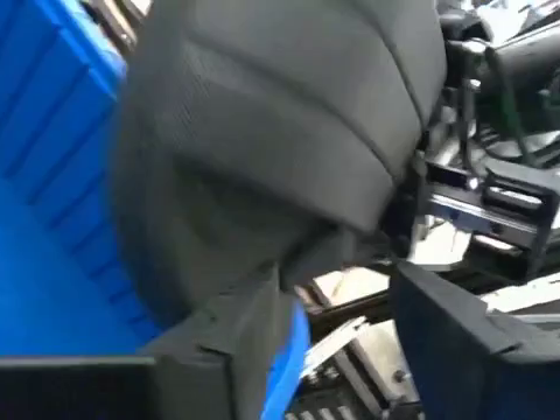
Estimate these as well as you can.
What distance is pixel (104,308) from the camera at?
[1] 61.6 centimeters
[2] 28.3 centimeters
[3] 41.7 centimeters
[4] 90.9 centimeters
3
Please estimate how far pixel (104,308) lies from pixel (123,310). Answer in cm.
1.9 centimeters
Guess how far pixel (424,172) is from the lens.
[1] 27.1 centimeters
[2] 13.4 centimeters
[3] 19.1 centimeters
[4] 9.5 centimeters
3
Is it pixel (474,365) or pixel (26,231) that's closer to the camera?
[1] pixel (26,231)
[2] pixel (474,365)
2
Pick the farther one: pixel (116,57) or pixel (123,310).
[1] pixel (116,57)
[2] pixel (123,310)
2
How far away does pixel (422,300) sit from the point where this was shot?
[1] 8.0 centimeters
[2] 4.7 centimeters
1
Can you estimate how far pixel (424,172) is from pixel (474,365)?
[1] 14.3 centimeters
[2] 20.3 centimeters
1
